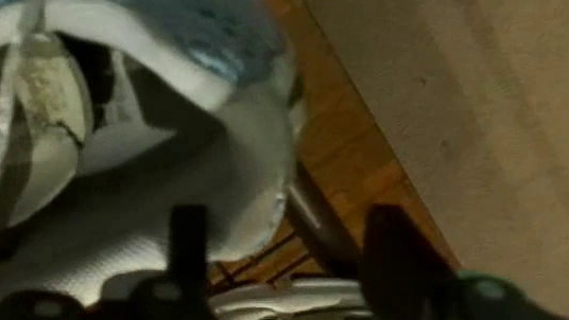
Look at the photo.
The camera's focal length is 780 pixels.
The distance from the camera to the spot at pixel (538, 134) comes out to 1.58 metres.
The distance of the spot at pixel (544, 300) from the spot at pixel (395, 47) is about 0.66 metres.
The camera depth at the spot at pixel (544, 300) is 1.72 metres.
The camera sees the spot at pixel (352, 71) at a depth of 1.42 metres.
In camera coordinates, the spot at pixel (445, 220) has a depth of 1.59 metres.
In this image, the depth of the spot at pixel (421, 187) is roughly 1.54 metres.
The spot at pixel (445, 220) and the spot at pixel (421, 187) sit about 0.09 metres from each other.
